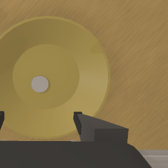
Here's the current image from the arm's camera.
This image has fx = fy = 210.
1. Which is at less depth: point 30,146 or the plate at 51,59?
Point 30,146.
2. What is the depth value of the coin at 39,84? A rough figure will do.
272 mm.
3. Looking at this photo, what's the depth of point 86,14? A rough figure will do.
266 mm.
